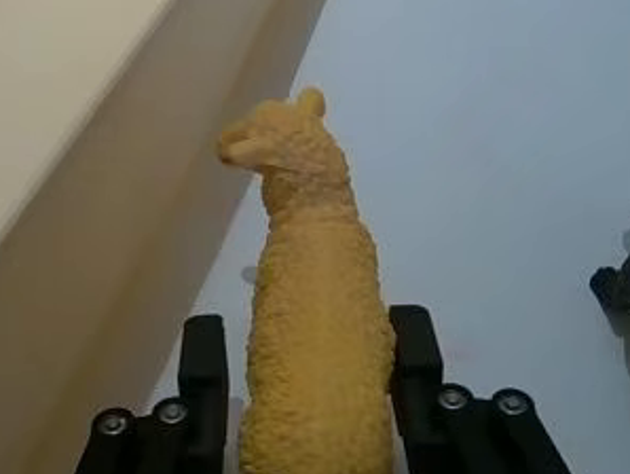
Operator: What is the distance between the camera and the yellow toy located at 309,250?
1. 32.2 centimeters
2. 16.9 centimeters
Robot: 2. 16.9 centimeters
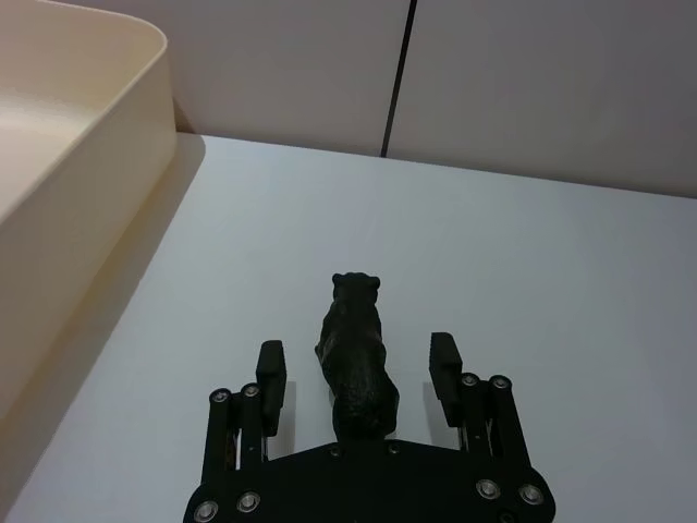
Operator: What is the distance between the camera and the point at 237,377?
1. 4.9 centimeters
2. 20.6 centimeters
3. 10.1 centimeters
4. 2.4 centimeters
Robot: 2. 20.6 centimeters
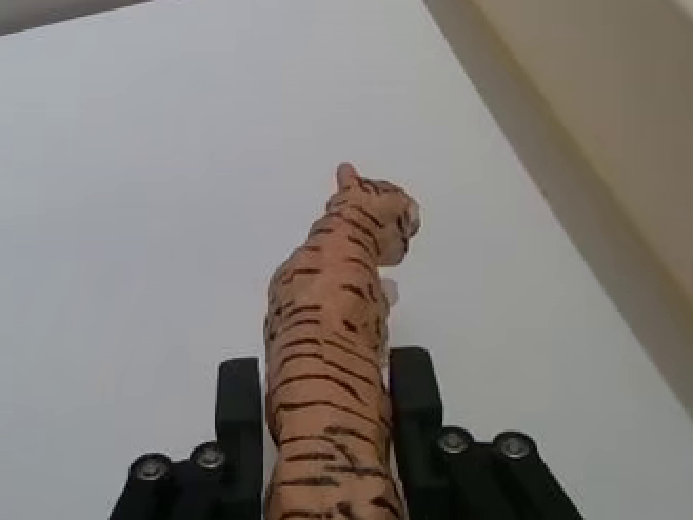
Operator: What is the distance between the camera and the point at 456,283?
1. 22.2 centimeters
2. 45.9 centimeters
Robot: 1. 22.2 centimeters
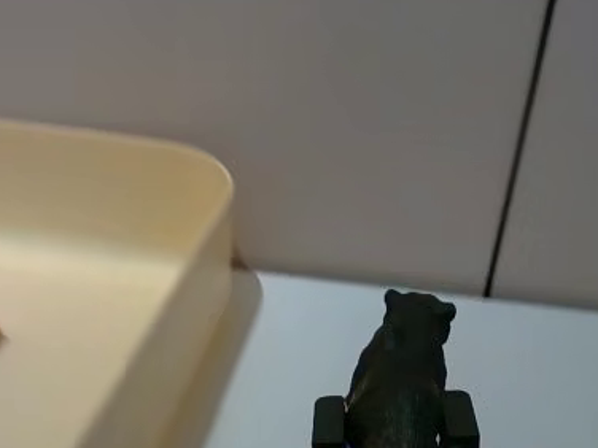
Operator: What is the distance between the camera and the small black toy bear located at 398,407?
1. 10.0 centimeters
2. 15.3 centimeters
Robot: 2. 15.3 centimeters
